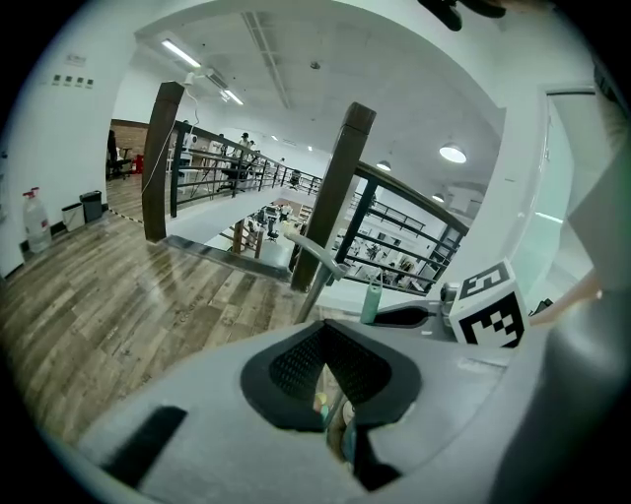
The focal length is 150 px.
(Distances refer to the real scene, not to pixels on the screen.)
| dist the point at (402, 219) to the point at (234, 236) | 6.72 m |
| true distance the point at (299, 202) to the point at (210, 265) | 5.90 m |
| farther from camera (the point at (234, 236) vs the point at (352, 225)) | the point at (234, 236) |
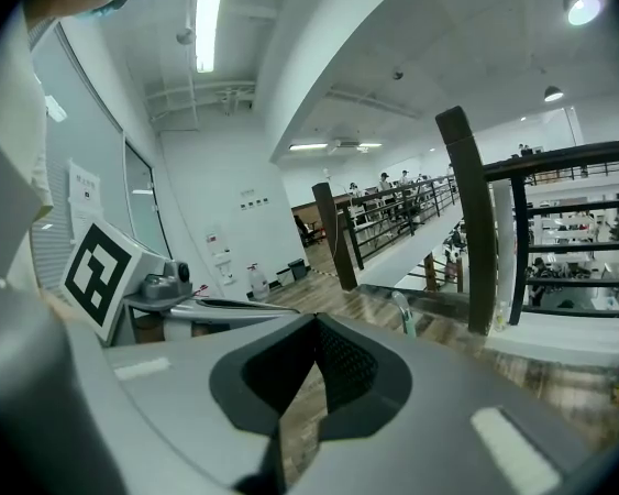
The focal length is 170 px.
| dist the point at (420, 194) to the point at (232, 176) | 3.66 m |
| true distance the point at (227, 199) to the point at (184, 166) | 0.90 m |
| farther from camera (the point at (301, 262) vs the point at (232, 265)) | the point at (301, 262) |
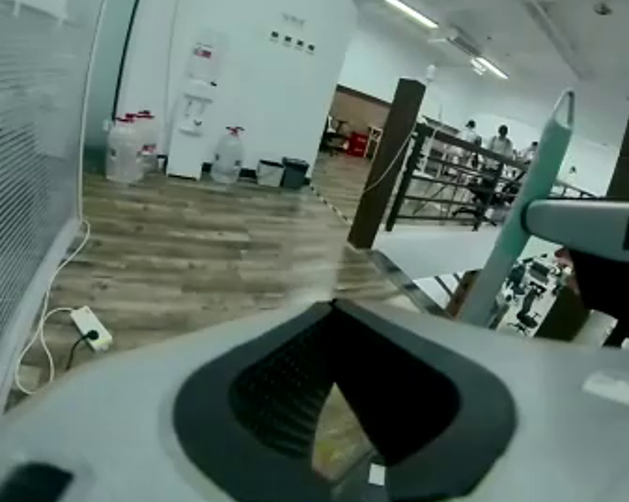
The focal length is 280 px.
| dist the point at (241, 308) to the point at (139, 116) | 1.76 m |
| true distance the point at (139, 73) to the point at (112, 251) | 1.59 m |
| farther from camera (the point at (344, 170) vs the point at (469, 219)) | the point at (344, 170) |
